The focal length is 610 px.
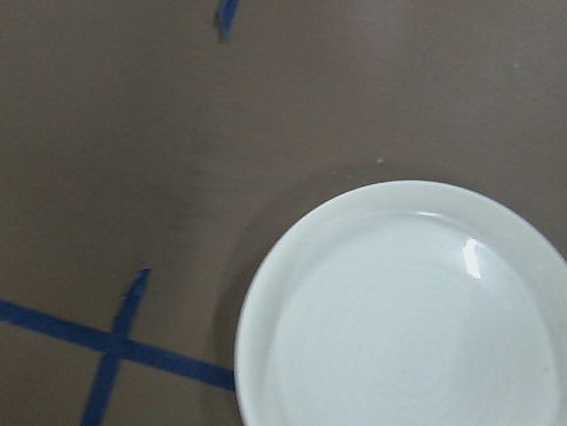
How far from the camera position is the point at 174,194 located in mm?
307

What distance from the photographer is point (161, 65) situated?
1.050ft

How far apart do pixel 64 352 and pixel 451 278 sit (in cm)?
19.7

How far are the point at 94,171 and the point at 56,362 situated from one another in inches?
3.73

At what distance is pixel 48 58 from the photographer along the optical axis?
1.020 ft

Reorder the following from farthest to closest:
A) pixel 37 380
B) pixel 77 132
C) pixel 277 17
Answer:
pixel 277 17 > pixel 77 132 > pixel 37 380

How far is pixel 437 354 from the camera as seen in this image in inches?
12.11

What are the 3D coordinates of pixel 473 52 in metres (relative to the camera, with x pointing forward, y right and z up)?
(0.353, 0.107, 0.090)

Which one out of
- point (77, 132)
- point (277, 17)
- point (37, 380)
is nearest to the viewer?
point (37, 380)

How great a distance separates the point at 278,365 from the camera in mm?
291

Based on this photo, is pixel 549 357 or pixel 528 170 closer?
pixel 549 357

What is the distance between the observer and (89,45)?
1.036ft

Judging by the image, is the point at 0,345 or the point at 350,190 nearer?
the point at 0,345

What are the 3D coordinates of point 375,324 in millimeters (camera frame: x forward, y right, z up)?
(306, 47, -57)

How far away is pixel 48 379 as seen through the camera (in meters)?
0.278

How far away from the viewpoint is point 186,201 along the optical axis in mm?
307

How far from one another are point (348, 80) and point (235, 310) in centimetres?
13.8

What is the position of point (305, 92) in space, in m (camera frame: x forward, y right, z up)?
(0.330, 0.011, 0.064)

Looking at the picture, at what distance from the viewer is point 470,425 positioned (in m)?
0.302

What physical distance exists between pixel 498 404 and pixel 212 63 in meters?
0.230

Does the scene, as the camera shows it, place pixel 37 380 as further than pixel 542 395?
No

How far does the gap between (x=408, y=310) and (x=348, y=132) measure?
0.325 ft

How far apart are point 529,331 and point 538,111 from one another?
0.408 feet
